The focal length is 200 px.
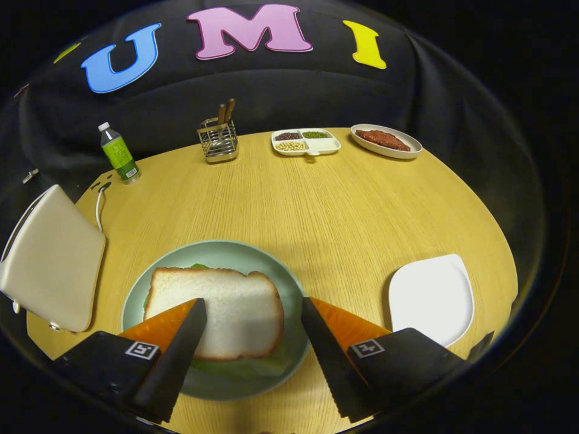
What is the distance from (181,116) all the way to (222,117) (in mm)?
281

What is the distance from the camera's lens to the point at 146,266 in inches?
8.31

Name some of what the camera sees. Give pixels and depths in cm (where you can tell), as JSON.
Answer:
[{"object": "white tray", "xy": [432, 298]}, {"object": "wire caddy", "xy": [218, 140]}, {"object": "leafy greens", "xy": [243, 366], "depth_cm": 11.9}, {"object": "divided dish", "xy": [306, 143], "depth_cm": 42.0}, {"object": "green plate", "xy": [295, 289], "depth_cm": 17.3}, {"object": "oval plate", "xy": [386, 141], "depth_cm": 42.6}]

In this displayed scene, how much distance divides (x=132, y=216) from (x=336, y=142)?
18.62 inches

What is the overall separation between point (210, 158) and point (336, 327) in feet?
1.400

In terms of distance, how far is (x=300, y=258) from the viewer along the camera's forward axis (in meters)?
0.228

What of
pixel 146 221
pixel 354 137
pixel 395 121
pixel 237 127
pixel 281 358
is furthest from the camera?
pixel 395 121

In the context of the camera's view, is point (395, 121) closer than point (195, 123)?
No

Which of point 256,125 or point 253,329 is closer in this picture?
point 253,329

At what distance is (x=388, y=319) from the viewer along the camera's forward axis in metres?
0.164

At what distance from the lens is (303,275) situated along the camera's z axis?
0.693 ft

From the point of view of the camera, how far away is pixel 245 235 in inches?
10.09

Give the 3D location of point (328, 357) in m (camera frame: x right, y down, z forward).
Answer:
(0.026, 0.087, 0.080)

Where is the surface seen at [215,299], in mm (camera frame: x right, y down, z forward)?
(-63, 83, 149)

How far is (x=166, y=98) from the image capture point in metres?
0.400

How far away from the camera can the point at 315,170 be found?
36.7cm

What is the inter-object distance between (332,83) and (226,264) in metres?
0.643

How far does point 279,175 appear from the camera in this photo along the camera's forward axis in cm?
36.2
